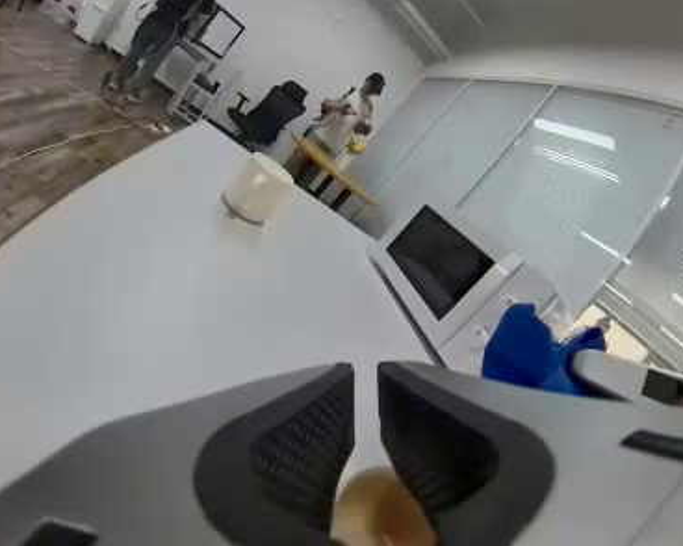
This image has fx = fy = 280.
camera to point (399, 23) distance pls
Depth: 102.9 in.
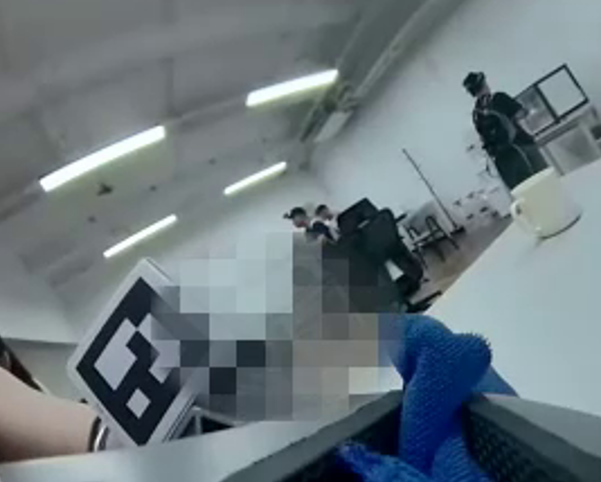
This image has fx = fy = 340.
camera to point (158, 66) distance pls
Depth: 133.7 in.
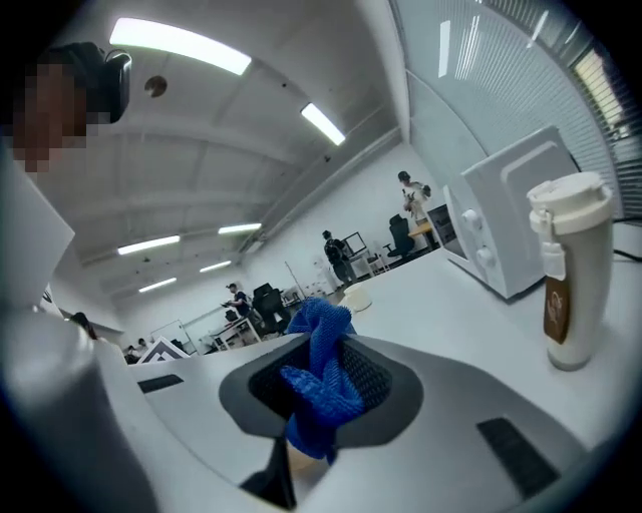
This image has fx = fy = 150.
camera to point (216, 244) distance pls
Depth: 171.0 in.
